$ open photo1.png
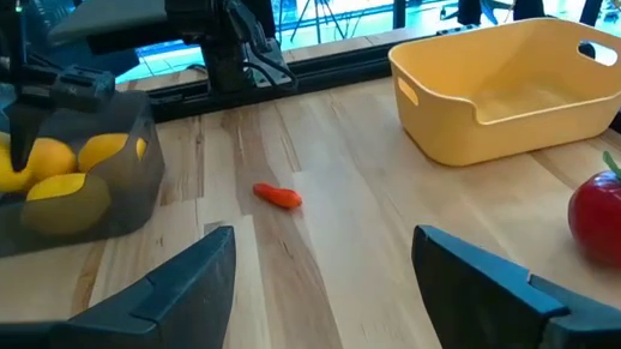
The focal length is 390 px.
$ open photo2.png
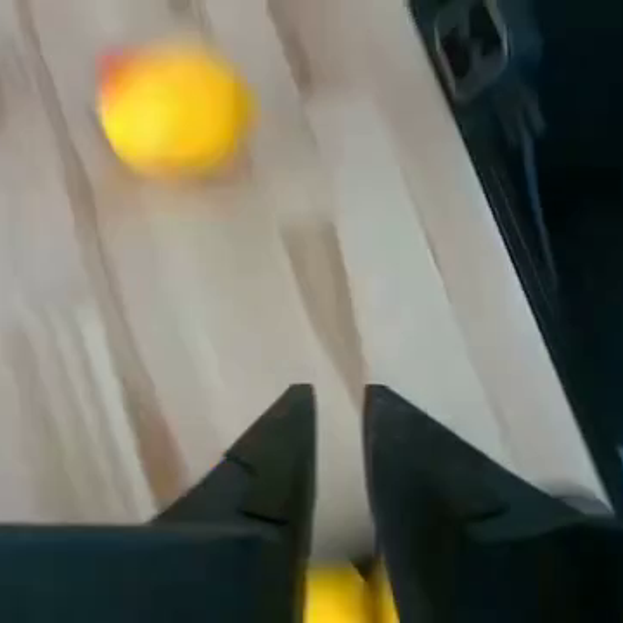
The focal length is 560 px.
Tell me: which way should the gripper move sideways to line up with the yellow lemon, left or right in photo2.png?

Left

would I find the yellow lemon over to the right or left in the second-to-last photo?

Left

